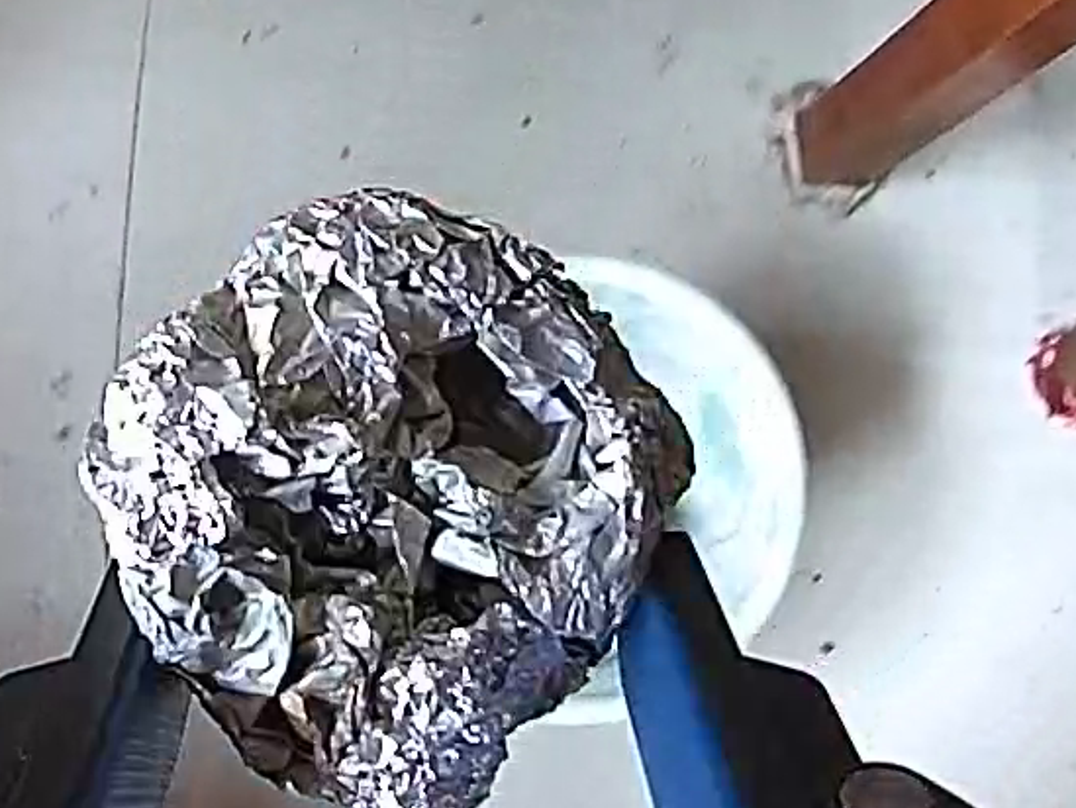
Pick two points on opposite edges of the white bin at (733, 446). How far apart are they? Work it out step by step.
True size: about 14.2 cm
Edge pixels: (651, 267), (783, 590)
Size in pixels = sqrt((783 - 651)^2 + (590 - 267)^2) = 349 px
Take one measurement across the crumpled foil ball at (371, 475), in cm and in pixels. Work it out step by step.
True size: about 4.9 cm
Edge pixels: (207, 291), (567, 695)
Size in pixels = sqrt((567 - 207)^2 + (695 - 291)^2) = 541 px
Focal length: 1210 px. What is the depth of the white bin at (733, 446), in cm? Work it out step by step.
Distance = focal length * true size / size in pixels = 1210 * 14.2 / 349 = 49.2 cm
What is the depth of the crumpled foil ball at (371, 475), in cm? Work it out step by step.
Distance = focal length * true size / size in pixels = 1210 * 4.9 / 541 = 11.0 cm
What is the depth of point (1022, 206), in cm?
70.4
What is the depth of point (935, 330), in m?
0.68
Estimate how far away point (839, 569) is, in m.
0.64
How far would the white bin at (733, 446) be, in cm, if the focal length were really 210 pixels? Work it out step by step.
Distance = focal length * true size / size in pixels = 210 * 14.2 / 349 = 8.5 cm
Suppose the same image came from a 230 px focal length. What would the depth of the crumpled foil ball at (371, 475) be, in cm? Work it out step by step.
Distance = focal length * true size / size in pixels = 230 * 4.9 / 541 = 2.1 cm
